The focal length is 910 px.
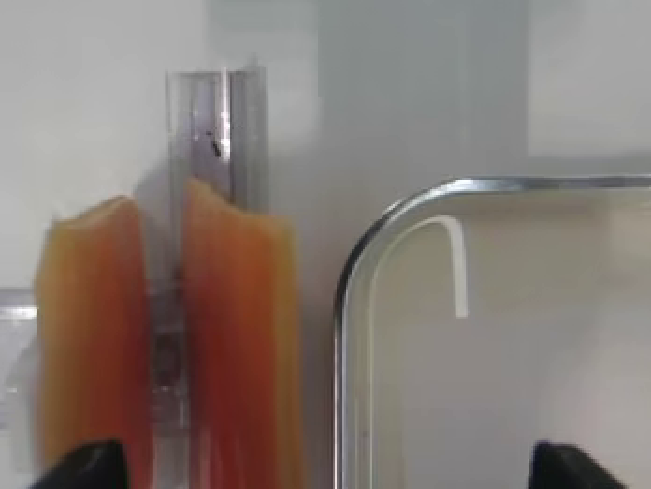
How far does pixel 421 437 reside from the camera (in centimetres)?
23.2

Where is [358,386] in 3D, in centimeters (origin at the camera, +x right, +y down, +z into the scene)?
(0.8, 3.5, 22.6)

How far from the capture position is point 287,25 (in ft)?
0.687

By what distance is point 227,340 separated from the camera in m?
0.156

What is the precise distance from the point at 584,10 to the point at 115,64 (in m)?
0.108

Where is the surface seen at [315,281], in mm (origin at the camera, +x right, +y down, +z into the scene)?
(-2, 9, 221)

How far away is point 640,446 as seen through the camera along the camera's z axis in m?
0.238

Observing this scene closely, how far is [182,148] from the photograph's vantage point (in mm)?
212

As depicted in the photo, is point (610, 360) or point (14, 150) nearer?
point (14, 150)

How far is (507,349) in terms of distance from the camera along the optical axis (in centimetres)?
23.0

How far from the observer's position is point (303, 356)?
0.224m

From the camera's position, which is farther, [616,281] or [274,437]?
[616,281]

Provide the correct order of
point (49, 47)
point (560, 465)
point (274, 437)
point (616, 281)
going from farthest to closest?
point (616, 281) > point (49, 47) > point (274, 437) > point (560, 465)

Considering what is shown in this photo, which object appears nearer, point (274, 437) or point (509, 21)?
point (274, 437)

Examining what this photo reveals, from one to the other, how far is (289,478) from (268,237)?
0.037 meters

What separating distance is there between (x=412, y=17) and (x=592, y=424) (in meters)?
0.112

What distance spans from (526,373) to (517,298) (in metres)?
0.020

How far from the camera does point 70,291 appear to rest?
12.5cm

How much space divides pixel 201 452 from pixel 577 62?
12.4 centimetres

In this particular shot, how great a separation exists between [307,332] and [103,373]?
84 millimetres

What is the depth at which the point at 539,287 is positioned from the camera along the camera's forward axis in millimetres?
228

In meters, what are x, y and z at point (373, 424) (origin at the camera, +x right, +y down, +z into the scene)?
(0.012, 0.045, 0.229)

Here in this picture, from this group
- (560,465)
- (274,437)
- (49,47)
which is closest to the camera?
(560,465)
